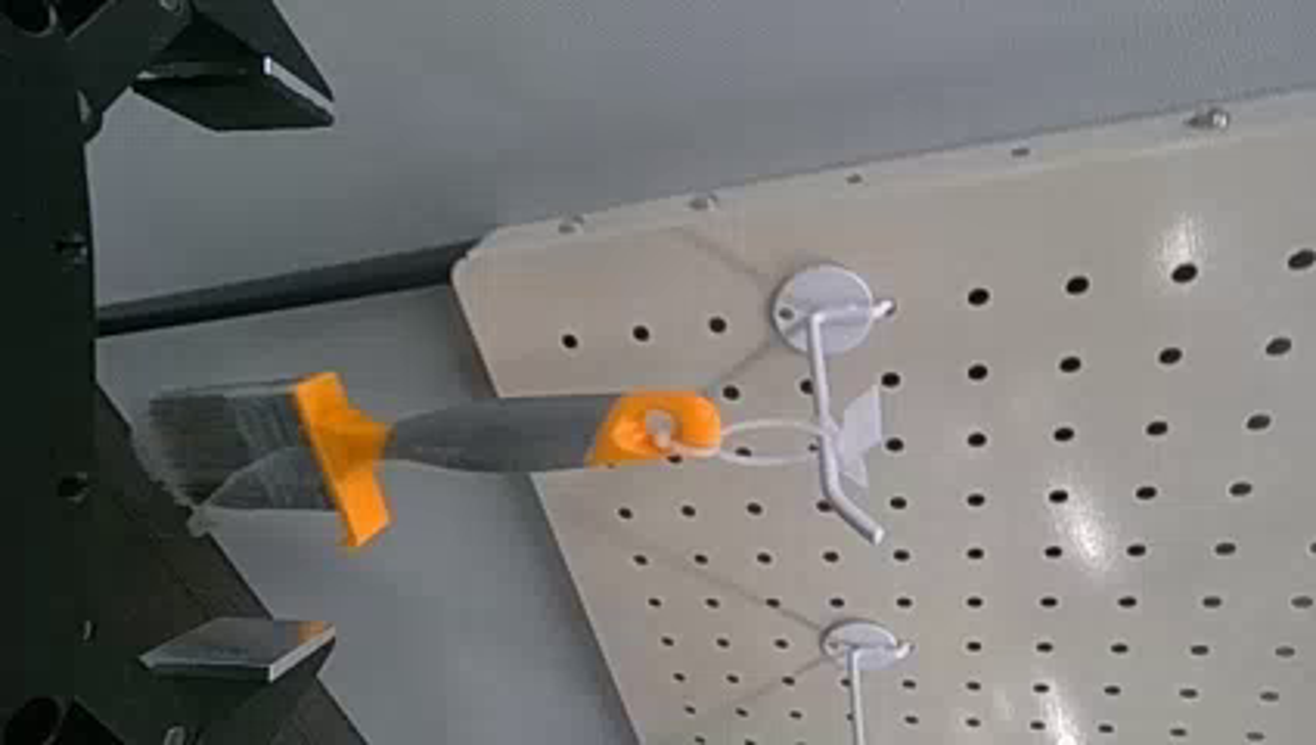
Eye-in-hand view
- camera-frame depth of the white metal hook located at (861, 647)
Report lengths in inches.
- 12.2 inches
